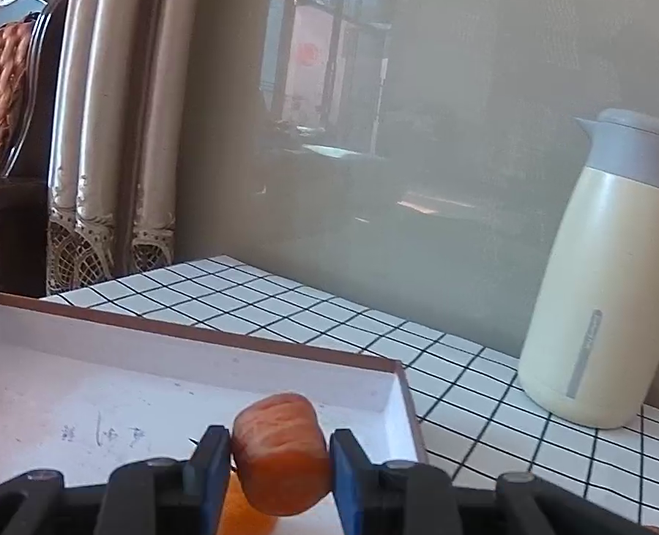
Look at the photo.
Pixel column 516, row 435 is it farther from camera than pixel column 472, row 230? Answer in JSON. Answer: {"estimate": false}
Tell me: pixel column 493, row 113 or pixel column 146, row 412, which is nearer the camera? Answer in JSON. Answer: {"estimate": "pixel column 146, row 412"}
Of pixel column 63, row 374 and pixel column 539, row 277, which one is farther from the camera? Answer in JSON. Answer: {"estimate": "pixel column 539, row 277"}
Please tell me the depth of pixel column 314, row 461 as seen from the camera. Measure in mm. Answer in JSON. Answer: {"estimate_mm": 128}
